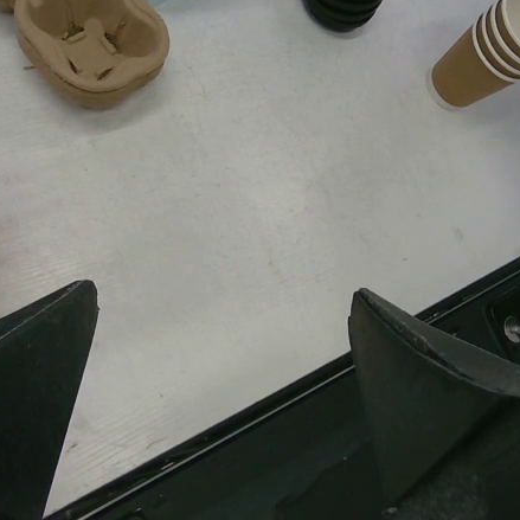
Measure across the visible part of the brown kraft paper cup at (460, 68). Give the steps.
Real size ≈ 6.8 cm
Edges: (447, 50), (481, 99)
Size in the image = √((481 − 447)² + (99 − 50)²) = 60 px
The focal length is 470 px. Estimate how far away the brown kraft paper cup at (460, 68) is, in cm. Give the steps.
Distance from the camera = focal length × real size / size in the image = 470 × 6.8 / 60 = 53.3 cm
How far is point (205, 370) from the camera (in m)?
0.398
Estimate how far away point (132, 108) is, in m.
0.428
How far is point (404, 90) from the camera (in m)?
0.554
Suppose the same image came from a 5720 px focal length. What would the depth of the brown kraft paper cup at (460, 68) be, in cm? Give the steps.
Distance from the camera = focal length × real size / size in the image = 5720 × 6.8 / 60 = 648.3 cm
